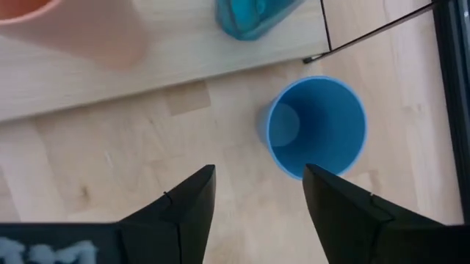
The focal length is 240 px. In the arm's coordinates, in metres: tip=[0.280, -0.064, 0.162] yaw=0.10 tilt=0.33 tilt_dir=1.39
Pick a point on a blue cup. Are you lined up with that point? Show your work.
Blue cup: pixel (316, 127)
Where the gripper would land: (230, 143)
Gap right in the picture: about 0.085 m
Gap up in the picture: about 0.019 m
Picture right, in the arm's axes = (cos(yaw), sin(yaw)) = (cos(0.10), sin(0.10)) = (0.995, 0.100)
Picture up, in the arm's axes = (-sin(yaw), cos(yaw)) = (-0.100, 0.995)
Move = gap right * picture right + gap up * picture up = 0.085 * (0.995, 0.100) + 0.019 * (-0.100, 0.995) = (0.083, 0.027) m
Target = tip + move = (0.280, -0.064) + (0.083, 0.027) = (0.363, -0.037) m
Distance to move = sqrt(0.083^2 + 0.027^2) = 0.087 m
Lined up (within 0.02 m)? 0.087 >= 0.02, so no
